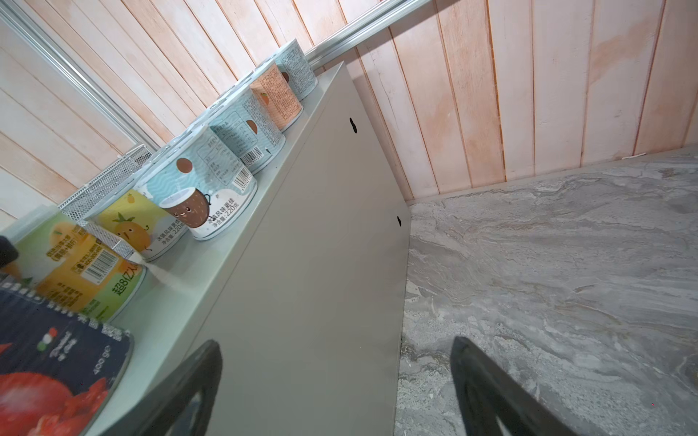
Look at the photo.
(1) please estimate depth for point (x=269, y=215)
Solution: It's about 20.8cm away.
(2) Looking at this photo, what's the depth of point (x=245, y=310)?
Solution: I'd say 17.5cm.
(3) Tell me how far into the scene point (x=260, y=299) sits, measured from the camera.
Solution: Its depth is about 18.7cm.
